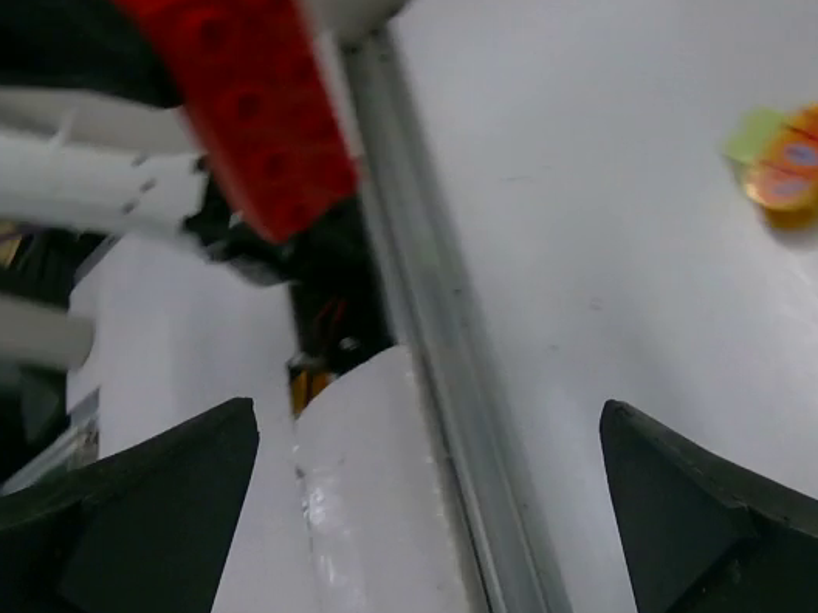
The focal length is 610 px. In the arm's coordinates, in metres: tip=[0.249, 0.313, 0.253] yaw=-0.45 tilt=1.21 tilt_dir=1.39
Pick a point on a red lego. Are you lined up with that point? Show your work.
Red lego: at (225, 28)
Where the gripper would land if lowered vertically: (692, 456)
Gap right in the picture ≈ -0.008 m
Gap up in the picture ≈ 0.073 m
Picture right, in the arm's axes = (cos(yaw), sin(yaw)) = (cos(-0.45), sin(-0.45)) = (0.900, -0.435)
Picture up, in the arm's axes = (-sin(yaw), cos(yaw)) = (0.435, 0.900)
Move = gap right * picture right + gap up * picture up = -0.008 * (0.900, -0.435) + 0.073 * (0.435, 0.900) = (0.025, 0.069) m
New position = tip + move = (0.249, 0.313) + (0.025, 0.069) = (0.274, 0.382) m
Distance to move = sqrt(0.025^2 + 0.069^2) = 0.073 m
Lined up (within 0.02 m)? 0.073 >= 0.02, so no
